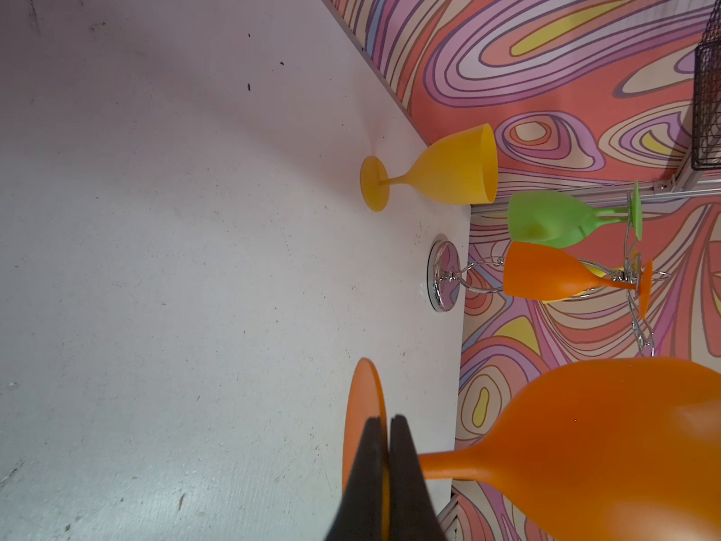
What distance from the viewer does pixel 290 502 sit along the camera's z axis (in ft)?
1.088

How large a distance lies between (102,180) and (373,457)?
234 mm

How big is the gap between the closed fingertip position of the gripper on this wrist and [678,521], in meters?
0.109

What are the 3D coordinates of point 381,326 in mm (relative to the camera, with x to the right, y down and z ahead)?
(34, 81, 470)

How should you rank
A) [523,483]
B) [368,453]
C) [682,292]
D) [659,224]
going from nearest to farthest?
[368,453], [523,483], [682,292], [659,224]

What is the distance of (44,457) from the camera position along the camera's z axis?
0.188 meters

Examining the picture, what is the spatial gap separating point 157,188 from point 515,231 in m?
0.487

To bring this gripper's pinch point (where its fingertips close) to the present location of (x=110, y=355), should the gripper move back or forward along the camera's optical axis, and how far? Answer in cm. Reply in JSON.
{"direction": "forward", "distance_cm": 11.5}

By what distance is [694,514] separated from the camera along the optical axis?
98 mm

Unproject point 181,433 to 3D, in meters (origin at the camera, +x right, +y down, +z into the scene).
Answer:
(-0.138, 0.118, 0.246)

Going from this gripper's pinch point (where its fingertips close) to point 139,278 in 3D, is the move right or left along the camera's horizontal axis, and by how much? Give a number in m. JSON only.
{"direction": "left", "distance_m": 0.159}

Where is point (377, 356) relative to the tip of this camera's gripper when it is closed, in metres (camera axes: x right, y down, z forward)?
(0.023, 0.073, 0.368)

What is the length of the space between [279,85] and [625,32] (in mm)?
456

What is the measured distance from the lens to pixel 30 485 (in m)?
0.184

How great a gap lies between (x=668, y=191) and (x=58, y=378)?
98.6 cm

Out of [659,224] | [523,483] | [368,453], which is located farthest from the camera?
[659,224]

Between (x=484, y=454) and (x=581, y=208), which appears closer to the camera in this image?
(x=484, y=454)

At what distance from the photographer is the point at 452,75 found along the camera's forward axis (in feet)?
1.578

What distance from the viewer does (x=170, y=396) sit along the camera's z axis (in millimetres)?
239

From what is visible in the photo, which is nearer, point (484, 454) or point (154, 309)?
point (484, 454)

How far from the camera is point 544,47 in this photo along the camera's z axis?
0.414 metres

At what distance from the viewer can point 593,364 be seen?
0.131m

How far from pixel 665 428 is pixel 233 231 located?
0.296 m

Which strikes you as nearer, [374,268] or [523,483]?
[523,483]

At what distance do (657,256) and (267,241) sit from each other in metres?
0.816

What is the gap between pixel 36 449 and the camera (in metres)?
0.185

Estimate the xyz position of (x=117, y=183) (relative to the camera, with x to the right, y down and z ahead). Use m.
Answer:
(-0.161, -0.055, 0.211)
